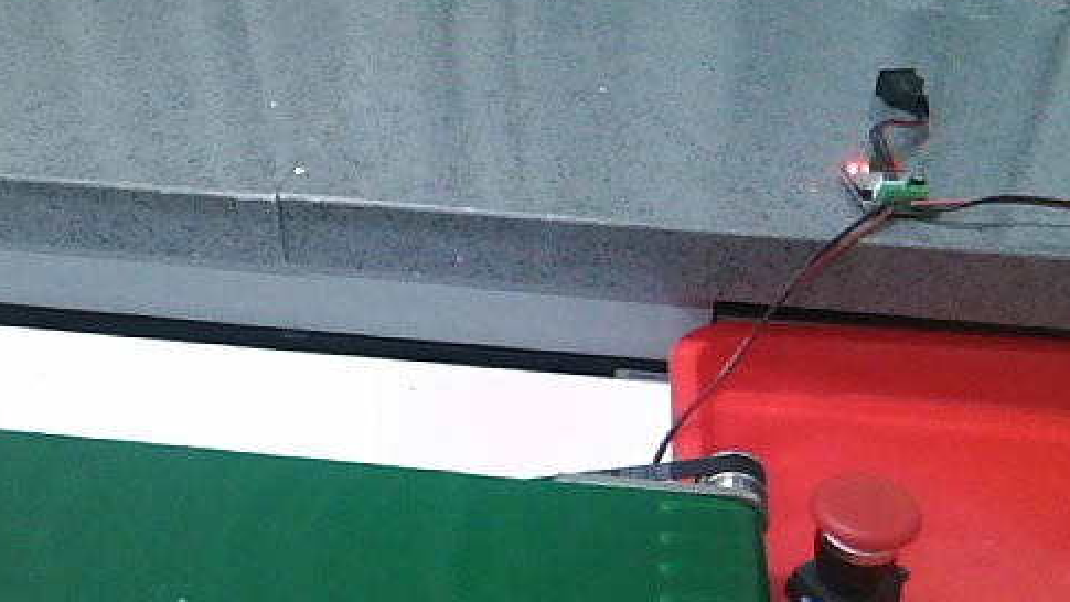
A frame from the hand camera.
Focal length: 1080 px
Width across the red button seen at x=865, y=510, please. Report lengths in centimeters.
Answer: About 3.7 cm.
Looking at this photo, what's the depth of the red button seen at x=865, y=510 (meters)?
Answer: About 0.384 m.
